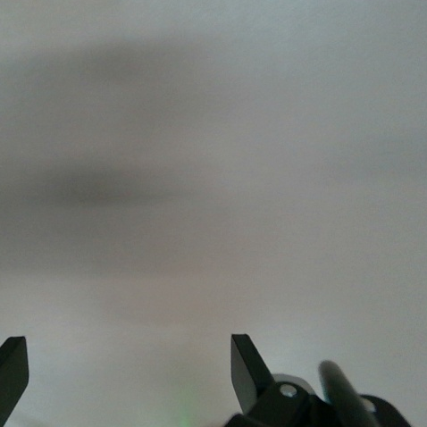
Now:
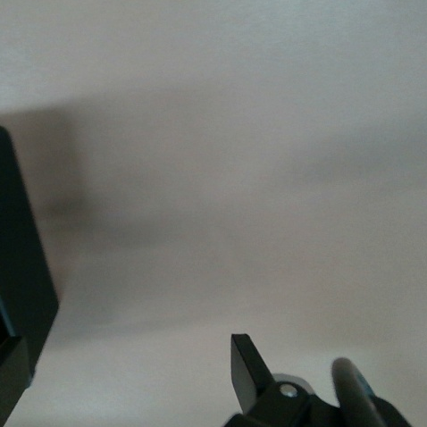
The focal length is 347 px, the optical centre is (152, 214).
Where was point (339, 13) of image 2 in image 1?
[83, 83]
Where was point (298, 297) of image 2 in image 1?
[80, 284]
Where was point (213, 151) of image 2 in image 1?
[4, 166]
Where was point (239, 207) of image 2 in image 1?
[28, 211]
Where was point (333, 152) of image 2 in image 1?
[91, 181]
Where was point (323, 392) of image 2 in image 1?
[107, 359]
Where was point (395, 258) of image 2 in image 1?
[144, 265]
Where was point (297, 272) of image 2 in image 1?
[76, 266]
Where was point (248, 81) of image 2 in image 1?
[24, 119]
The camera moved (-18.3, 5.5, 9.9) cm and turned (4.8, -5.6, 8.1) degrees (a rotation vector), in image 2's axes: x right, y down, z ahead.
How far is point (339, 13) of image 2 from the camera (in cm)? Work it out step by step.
Match in image 1: (83, 83)
Lens distortion: small
With the camera's turn undone = (83, 83) rotated by (-4.8, 5.6, -8.1) degrees = (104, 125)
Shift in x = 104 - 339 = -235 px
Pixels from centre = 104 - 152 = -48 px
Depth = (focal length · move right - pixels from centre · move ahead) / shift = (347 · (-18.3) - (-48) · 9.9) / (-235) = (-6350.1 - (-475.2)) / (-235) = -5874.9 / (-235) = 25.0 cm
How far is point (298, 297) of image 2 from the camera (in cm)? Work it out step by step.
Match in image 1: (80, 284)
Lens distortion: small
With the camera's turn undone = (80, 284) rotated by (-4.8, 5.6, -8.1) degrees = (126, 321)
Shift in x = 126 - 298 = -172 px
Pixels from centre = 126 - 152 = -26 px
Depth = (focal length · move right - pixels from centre · move ahead) / shift = (347 · (-18.3) - (-26) · 9.9) / (-172) = (-6350.1 - (-257.4)) / (-172) = -6092.7 / (-172) = 35.4 cm
